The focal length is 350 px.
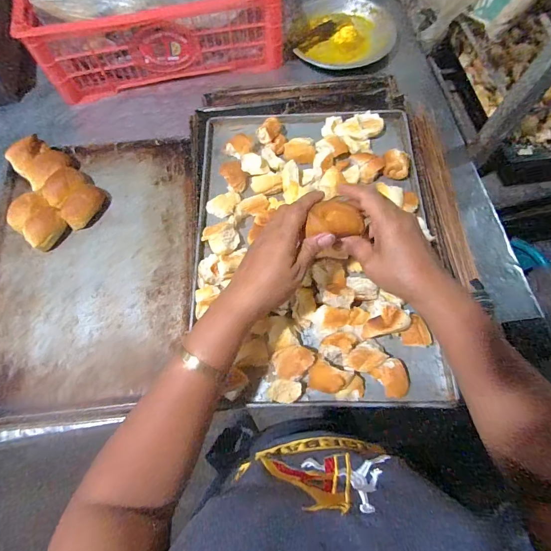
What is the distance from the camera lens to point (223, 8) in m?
0.594

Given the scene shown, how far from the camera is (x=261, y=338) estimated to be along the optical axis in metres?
0.427

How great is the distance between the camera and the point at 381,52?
679mm

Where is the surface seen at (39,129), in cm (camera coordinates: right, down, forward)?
(-47.3, -29.3, 68.2)

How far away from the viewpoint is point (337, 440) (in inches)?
14.66

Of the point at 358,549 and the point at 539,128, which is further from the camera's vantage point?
the point at 539,128

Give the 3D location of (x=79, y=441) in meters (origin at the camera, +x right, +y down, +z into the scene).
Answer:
(-0.285, 0.240, 0.504)

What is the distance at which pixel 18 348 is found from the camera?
0.506 metres

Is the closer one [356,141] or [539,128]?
[356,141]

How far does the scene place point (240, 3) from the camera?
592 mm

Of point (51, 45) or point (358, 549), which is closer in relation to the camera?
point (358, 549)

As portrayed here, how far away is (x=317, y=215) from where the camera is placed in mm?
362

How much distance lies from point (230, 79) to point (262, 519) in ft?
2.401

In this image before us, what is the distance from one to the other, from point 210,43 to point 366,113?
0.330 m

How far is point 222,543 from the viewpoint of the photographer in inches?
8.77

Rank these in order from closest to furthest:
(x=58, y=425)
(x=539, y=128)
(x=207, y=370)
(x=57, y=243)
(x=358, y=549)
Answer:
1. (x=358, y=549)
2. (x=207, y=370)
3. (x=58, y=425)
4. (x=57, y=243)
5. (x=539, y=128)

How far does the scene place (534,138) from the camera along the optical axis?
2.065 ft

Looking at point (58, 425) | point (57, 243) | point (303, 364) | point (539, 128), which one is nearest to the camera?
point (303, 364)

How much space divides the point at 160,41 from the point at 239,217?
38.9 cm

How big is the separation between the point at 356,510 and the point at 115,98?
0.779m

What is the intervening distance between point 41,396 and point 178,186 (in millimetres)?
380

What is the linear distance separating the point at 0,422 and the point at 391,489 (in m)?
0.507

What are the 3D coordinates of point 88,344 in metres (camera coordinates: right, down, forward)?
(-0.275, 0.101, 0.508)
